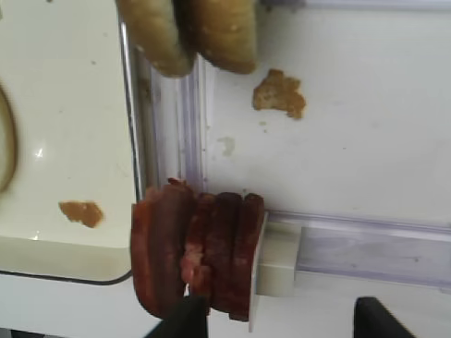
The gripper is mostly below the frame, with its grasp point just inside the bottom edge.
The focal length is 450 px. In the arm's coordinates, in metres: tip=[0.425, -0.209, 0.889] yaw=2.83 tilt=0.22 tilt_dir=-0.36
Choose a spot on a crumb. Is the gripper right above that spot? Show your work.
Crumb: at (275, 92)
Where the gripper would land: (331, 188)
Error right in the picture ≈ -0.029 m
Error up in the picture ≈ 0.047 m
Picture right, in the arm's axes = (cos(yaw), sin(yaw)) = (cos(2.83), sin(2.83)) = (-0.952, 0.307)
Picture up, in the arm's axes = (-sin(yaw), cos(yaw)) = (-0.307, -0.952)
Move = error right × picture right + error up × picture up = -0.029 × (-0.952, 0.307) + 0.047 × (-0.307, -0.952) = (0.013, -0.054) m
New position = tip + move = (0.425, -0.209) + (0.013, -0.054) = (0.438, -0.263) m
Distance to move = √(0.013² + (-0.054)²) = 0.056 m
Lined up (within 0.02 m)? 0.056 ≥ 0.02, so no
